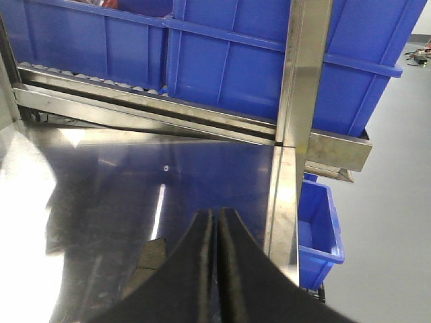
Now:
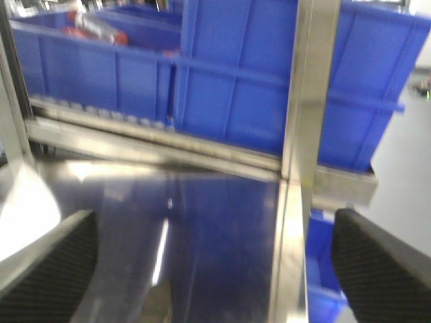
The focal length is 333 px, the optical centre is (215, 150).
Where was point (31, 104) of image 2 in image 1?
[19, 70]
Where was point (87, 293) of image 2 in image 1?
[84, 252]
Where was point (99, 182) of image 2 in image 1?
[93, 148]
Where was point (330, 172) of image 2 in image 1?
[325, 135]
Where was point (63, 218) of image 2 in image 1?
[58, 183]
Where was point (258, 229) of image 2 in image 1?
[252, 191]
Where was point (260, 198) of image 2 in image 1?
[255, 162]
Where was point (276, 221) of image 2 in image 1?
[270, 183]
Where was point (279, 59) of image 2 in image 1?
[273, 20]
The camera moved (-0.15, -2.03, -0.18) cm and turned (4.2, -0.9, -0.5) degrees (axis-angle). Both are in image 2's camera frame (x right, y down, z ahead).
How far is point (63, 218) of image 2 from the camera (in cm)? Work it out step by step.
Match in image 1: (58, 183)
Lens distortion: small
Without the rotation = (58, 183) rotated by (-4.2, 0.9, 0.5) degrees = (62, 206)
Shift in y = 206 - 218 = -12 px
Pixels from centre = 206 - 150 = 56 px
Depth = (focal length · move down - pixels from centre · move ahead) / shift = (333 · (-2.03) - 56 · (-0.18)) / (-12) = (-675.99 - (-10.08)) / (-12) = -665.91 / (-12) = 55.5 cm
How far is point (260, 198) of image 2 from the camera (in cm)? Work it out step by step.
Match in image 1: (255, 162)
Lens distortion: small
Without the rotation = (255, 162) rotated by (-4.2, 0.9, 0.5) degrees = (260, 187)
Shift in y = 187 - 198 = -11 px
Pixels from centre = 187 - 150 = 37 px
Depth = (focal length · move down - pixels from centre · move ahead) / shift = (333 · (-2.03) - 37 · (-0.18)) / (-11) = (-675.99 - (-6.66)) / (-11) = -669.33 / (-11) = 60.8 cm
